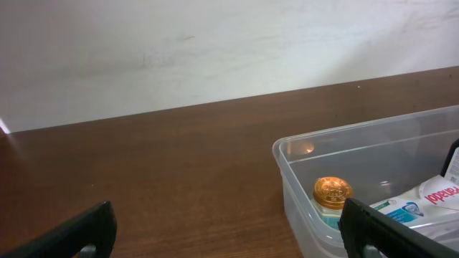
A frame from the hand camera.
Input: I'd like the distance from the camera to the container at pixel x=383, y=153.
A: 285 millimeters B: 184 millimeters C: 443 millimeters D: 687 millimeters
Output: A
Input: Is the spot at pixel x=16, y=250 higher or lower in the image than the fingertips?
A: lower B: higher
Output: A
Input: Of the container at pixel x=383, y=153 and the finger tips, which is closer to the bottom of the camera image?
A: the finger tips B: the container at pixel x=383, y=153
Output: A
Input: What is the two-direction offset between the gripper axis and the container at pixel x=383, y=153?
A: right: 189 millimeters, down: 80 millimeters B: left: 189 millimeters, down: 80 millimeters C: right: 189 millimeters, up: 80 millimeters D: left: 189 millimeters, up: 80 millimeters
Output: A
